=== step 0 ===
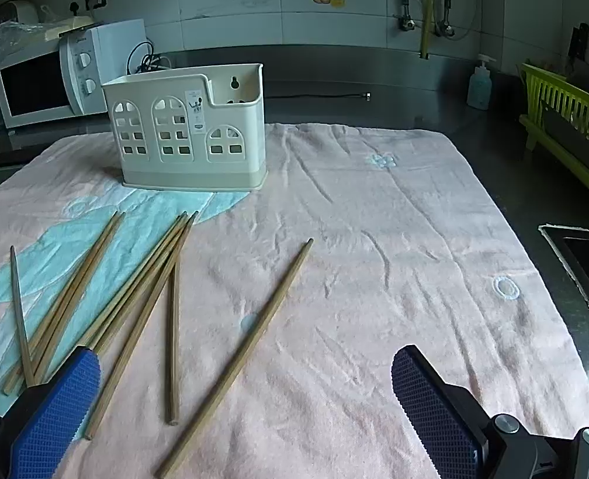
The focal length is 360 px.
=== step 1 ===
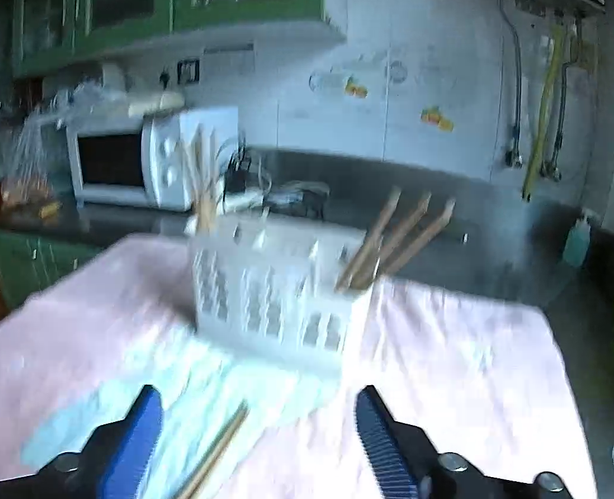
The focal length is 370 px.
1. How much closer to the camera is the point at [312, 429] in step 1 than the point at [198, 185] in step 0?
0.116 metres
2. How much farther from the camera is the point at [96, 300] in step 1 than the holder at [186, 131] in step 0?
0.084 metres
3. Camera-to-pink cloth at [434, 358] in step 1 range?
0.413 metres
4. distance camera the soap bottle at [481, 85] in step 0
0.863 metres
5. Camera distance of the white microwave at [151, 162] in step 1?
0.817 metres
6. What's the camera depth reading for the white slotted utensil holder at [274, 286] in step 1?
0.343 metres
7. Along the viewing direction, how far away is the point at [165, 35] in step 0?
1.007 metres
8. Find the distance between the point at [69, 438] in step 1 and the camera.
0.253 metres
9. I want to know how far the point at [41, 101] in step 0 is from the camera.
0.794 metres
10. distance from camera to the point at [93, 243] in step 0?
0.340 metres
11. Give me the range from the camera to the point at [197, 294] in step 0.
0.283 metres
